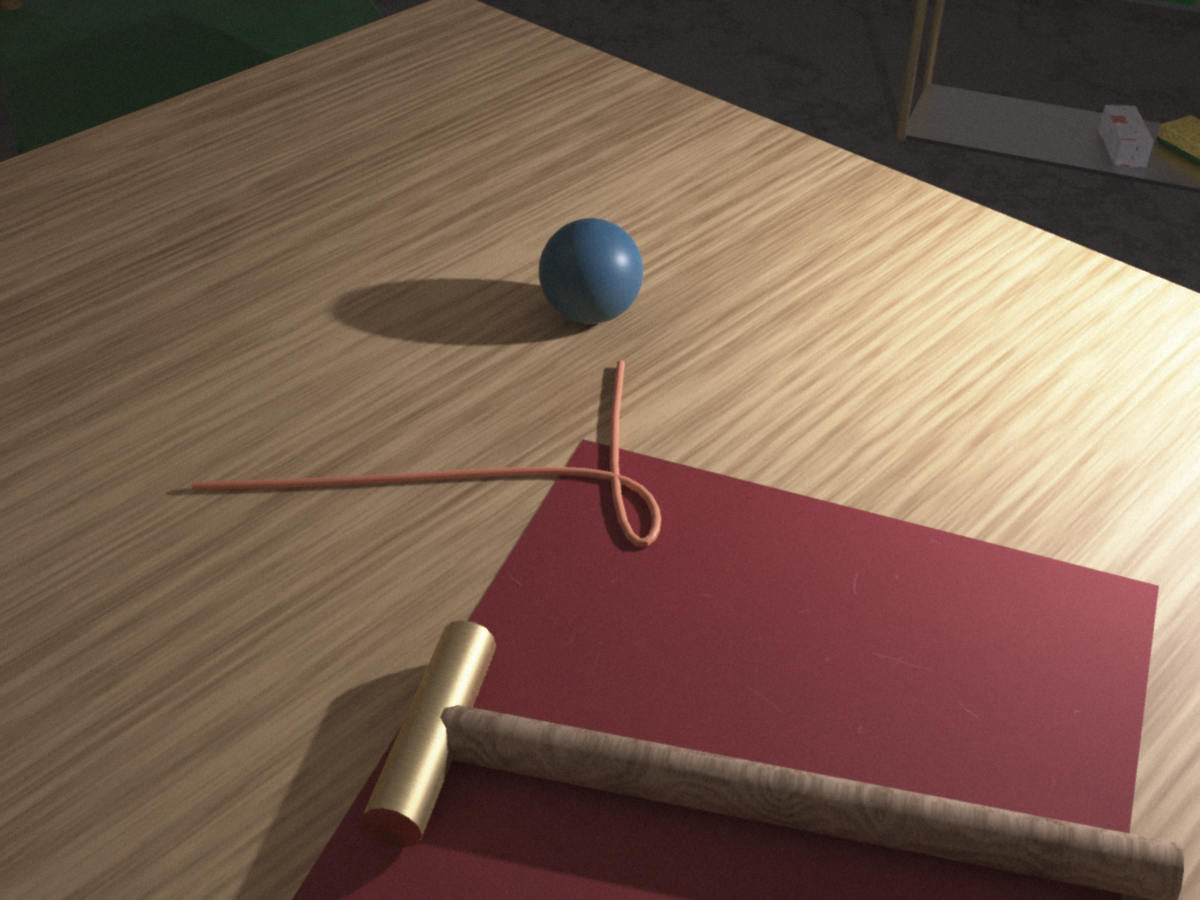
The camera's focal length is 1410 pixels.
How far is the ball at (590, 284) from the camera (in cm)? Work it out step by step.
True size ≈ 6.5 cm
Edges: (590, 218), (590, 323)
Size in the image = 323 - 218 = 105 px
Distance = focal length · true size / size in the image = 1410 · 6.5 / 105 = 87.3 cm
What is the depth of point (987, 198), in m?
2.278
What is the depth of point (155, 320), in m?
0.908
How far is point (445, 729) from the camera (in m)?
0.624
